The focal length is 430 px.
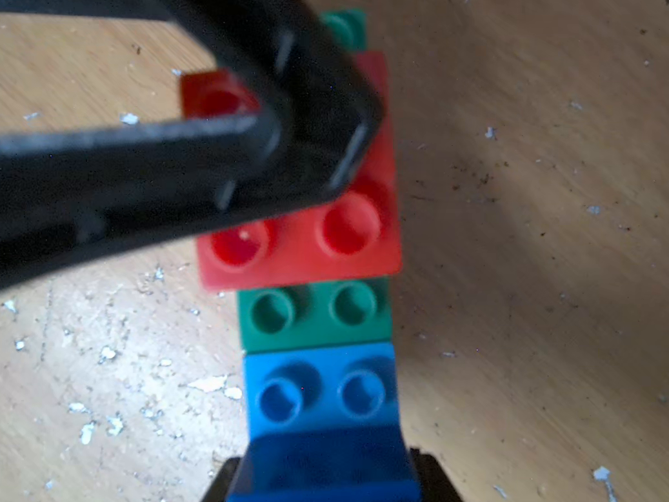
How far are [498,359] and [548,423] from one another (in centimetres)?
2.8

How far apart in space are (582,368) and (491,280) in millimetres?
44

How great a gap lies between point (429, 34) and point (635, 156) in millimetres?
85

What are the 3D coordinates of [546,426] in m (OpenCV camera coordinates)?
(0.078, 0.060, 0.166)

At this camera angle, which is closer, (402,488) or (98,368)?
(402,488)

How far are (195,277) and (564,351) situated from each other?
0.14 m

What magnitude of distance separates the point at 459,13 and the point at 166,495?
0.20m

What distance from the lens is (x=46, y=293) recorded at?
0.543 feet

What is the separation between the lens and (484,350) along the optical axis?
165 millimetres

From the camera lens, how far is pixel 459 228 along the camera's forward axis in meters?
0.16

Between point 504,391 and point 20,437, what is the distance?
188 mm

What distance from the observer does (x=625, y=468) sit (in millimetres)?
166

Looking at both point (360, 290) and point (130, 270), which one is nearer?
point (360, 290)

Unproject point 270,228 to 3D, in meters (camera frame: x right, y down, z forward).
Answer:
(-0.011, -0.004, 0.076)

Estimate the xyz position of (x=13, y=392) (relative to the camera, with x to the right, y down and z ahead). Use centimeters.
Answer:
(-12.7, 5.2, 16.7)

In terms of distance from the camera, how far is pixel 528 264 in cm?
16.3

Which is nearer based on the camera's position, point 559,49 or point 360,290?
point 360,290

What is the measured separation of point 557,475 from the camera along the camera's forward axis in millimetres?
166

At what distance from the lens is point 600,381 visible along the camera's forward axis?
0.541 ft

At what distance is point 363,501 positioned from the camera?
70mm

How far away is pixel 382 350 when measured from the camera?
87mm
